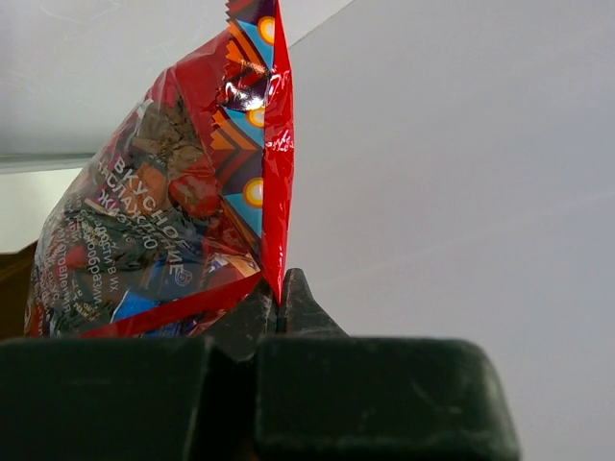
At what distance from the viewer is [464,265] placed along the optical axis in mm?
563

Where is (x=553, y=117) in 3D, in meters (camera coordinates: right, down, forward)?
(0.322, -0.148, 0.474)

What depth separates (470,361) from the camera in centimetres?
3.3

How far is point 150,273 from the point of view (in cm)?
13.5

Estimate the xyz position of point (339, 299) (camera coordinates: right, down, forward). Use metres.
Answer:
(0.069, 0.114, 0.665)

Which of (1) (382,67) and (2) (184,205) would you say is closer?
(2) (184,205)

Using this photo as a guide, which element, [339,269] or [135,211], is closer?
[135,211]

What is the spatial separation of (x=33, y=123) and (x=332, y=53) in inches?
16.81

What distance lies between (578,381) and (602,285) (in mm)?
148

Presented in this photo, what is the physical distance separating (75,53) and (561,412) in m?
0.787

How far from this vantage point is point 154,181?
0.130m

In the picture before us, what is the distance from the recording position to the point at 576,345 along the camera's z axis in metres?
0.523

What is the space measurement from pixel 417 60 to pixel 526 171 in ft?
0.696

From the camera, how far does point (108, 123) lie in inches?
22.51

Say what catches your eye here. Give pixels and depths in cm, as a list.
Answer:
- large red crinkly chip bag [163,221]: 13.1 cm

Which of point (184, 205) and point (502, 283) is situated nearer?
point (184, 205)

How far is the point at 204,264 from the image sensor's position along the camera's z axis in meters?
0.129

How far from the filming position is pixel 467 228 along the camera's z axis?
55.0cm
